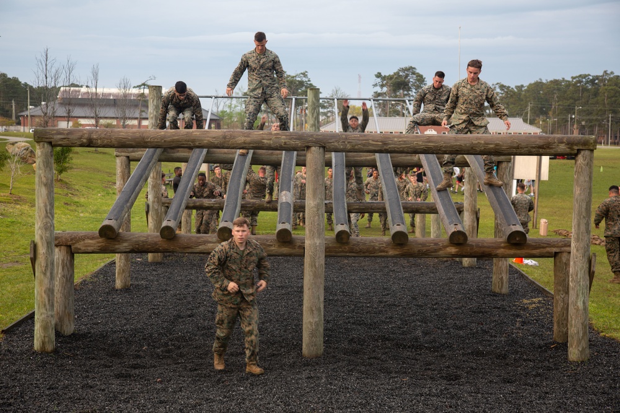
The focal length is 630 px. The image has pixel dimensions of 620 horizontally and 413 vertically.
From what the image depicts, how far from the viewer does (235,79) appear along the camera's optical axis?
1169 centimetres

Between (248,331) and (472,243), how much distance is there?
304 cm

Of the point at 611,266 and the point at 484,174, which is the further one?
the point at 611,266

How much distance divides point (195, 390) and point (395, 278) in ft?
24.0

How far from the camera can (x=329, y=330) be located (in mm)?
8781

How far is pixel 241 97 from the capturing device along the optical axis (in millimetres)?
15258

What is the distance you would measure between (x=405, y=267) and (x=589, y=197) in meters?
7.19

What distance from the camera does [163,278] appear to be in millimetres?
12523

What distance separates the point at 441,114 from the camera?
41.0 feet

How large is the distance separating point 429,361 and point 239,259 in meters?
2.63

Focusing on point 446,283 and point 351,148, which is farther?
point 446,283

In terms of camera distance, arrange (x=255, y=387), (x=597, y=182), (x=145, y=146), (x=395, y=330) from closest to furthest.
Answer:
(x=255, y=387) → (x=145, y=146) → (x=395, y=330) → (x=597, y=182)

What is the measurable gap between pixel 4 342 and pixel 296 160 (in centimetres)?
584

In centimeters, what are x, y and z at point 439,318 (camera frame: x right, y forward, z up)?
(198, 961, -172)

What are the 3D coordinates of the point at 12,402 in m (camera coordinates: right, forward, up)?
(-2.76, 5.83, -1.82)

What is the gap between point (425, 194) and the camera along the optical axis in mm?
20891

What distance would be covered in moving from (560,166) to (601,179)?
11101 mm

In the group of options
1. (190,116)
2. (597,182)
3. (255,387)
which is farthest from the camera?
(597,182)

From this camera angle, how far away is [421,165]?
1126cm

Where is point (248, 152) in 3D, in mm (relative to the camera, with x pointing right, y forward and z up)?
(-1024, 10539, 915)

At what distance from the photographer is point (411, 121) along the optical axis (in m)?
12.3

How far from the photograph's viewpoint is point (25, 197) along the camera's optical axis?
23828 mm

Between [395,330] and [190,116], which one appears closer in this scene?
[395,330]
